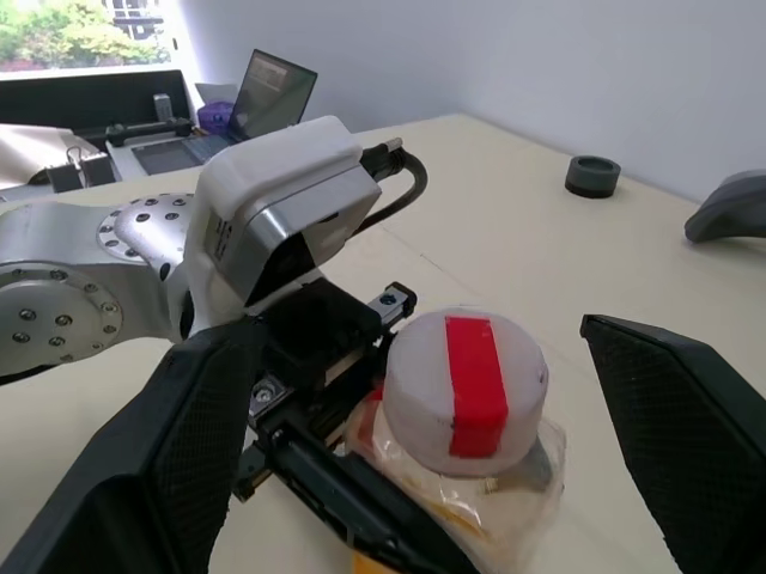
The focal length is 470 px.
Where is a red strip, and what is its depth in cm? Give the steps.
Location: (480, 419)
Opposite edges: (452, 387), (503, 386)
Size in pixels = √((503 - 452)² + (387 - 386)²) = 51 px
Physical size ≈ 1.2 cm
Depth = focal length · physical size / size in pixels = 470 · 1.2 / 51 = 11.1 cm
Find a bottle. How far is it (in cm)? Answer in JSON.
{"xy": [453, 427], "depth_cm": 11.0}
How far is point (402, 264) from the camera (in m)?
0.456
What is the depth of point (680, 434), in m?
0.070
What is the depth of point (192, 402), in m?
0.067
